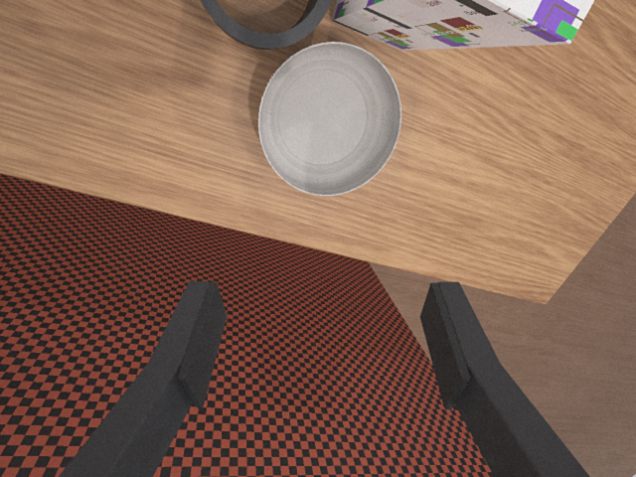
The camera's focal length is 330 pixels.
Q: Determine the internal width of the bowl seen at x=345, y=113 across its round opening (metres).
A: 0.12
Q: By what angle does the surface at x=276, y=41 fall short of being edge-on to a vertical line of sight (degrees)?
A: 90
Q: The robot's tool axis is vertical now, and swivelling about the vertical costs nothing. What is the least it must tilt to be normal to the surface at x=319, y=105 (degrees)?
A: 0
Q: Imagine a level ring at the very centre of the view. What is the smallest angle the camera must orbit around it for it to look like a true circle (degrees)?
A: 31
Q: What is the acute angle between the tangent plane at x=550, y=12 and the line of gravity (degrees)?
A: 90
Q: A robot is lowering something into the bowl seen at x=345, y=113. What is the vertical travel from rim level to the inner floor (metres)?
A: 0.03
